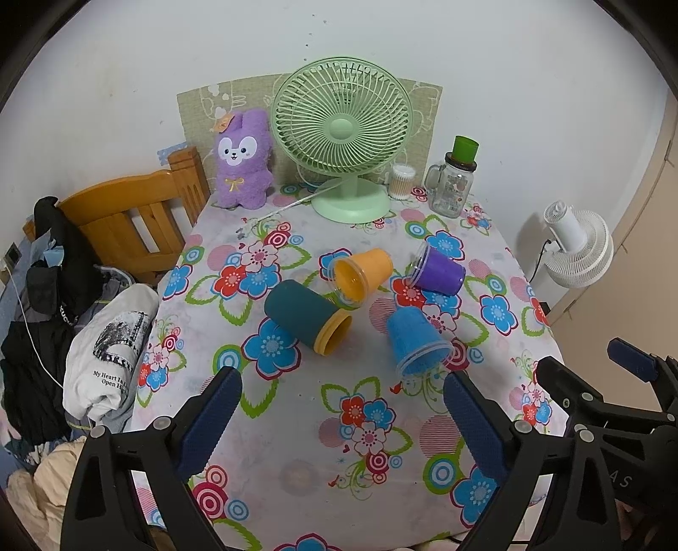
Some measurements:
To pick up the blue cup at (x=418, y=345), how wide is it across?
6.1 cm
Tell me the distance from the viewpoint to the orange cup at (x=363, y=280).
34.7 cm
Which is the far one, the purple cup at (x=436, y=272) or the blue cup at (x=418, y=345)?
the purple cup
